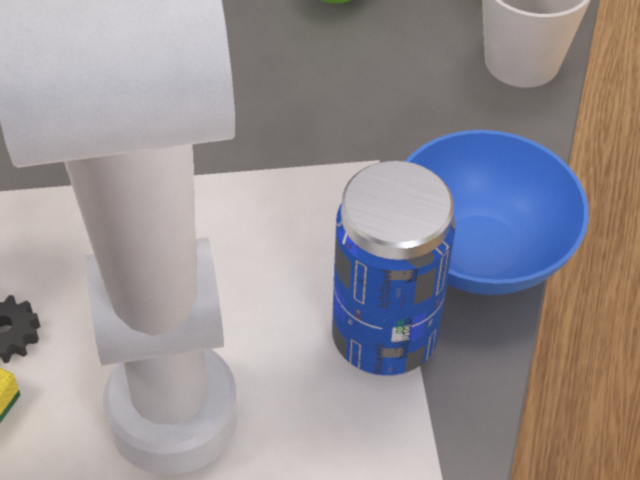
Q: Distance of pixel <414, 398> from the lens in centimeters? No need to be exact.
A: 81 cm
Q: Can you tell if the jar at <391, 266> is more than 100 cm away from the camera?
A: No
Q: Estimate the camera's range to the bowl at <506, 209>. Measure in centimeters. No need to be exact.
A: 90 cm
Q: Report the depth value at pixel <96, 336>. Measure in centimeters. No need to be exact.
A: 66 cm
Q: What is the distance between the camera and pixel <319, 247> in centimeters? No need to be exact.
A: 88 cm
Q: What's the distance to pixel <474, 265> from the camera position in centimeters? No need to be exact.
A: 87 cm
